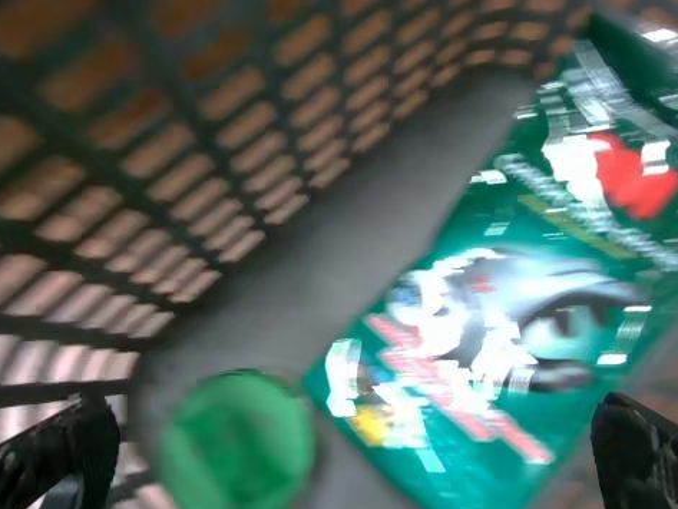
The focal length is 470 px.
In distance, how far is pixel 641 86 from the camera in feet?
0.831

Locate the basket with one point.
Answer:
(43, 169)

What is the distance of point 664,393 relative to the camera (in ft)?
0.829

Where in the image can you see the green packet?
[515,313]

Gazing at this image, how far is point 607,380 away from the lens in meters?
0.234

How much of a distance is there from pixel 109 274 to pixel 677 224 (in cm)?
29.0

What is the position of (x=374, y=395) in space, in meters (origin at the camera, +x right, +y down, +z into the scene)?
(0.020, 0.078, 0.257)

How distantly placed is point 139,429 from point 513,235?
247mm

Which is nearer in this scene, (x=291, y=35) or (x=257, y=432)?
(x=291, y=35)

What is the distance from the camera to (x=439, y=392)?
0.247 meters

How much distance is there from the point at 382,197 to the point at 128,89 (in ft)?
0.630

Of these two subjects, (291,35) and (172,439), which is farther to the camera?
(172,439)

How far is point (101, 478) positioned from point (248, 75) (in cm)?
14.2

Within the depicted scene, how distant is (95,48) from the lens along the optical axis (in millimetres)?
129

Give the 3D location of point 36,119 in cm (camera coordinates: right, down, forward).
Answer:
(-8.5, -3.8, 13.3)

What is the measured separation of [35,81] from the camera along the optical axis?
0.125 metres

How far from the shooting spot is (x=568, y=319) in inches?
9.62

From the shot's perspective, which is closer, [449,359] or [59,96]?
[59,96]

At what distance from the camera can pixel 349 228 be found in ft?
1.012
